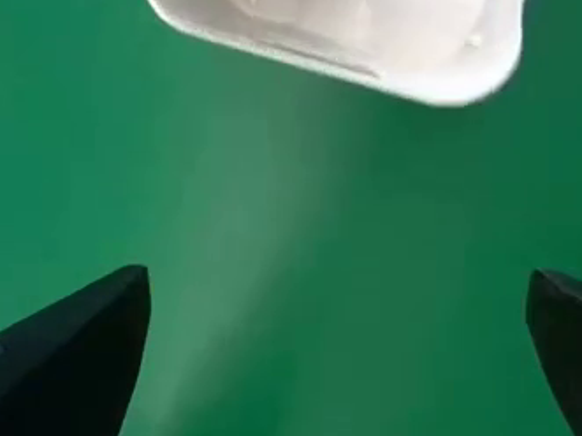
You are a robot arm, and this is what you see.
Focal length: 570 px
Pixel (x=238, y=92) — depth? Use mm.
289
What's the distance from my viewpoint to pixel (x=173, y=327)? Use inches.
13.4
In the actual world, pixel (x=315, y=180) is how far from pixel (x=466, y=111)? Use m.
0.082
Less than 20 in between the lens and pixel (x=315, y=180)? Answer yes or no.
Yes.
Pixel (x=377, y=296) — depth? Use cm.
31.2
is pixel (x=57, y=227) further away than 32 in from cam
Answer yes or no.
No.
